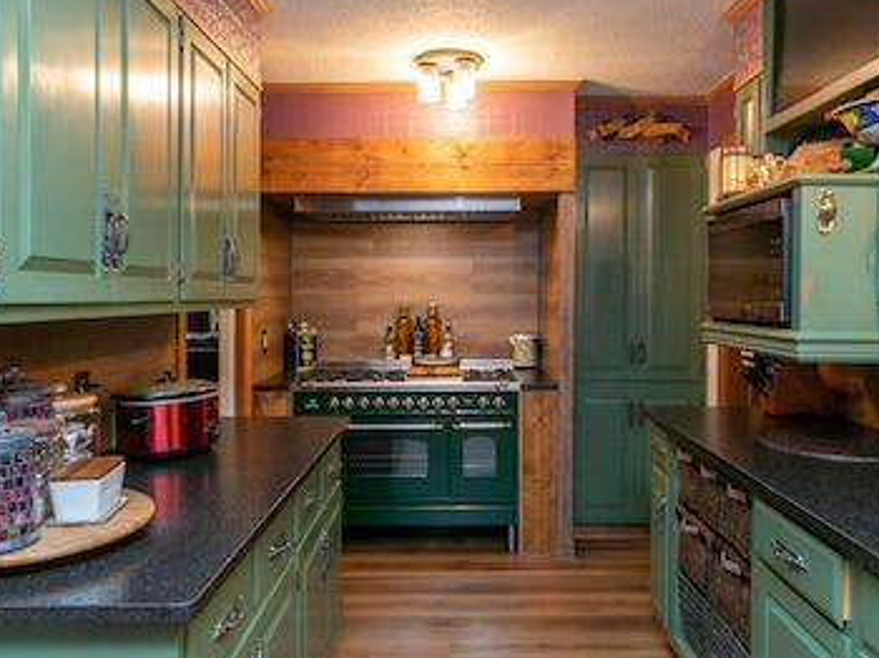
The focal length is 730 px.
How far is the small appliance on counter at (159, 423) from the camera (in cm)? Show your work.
Endpoints: (112, 416), (220, 416)
True span: about 31.0 cm
Span in the image = 220 - 112 = 108 px
Depth = focal length * true span / span in the image = 730 * 31.0 / 108 = 209.5 cm
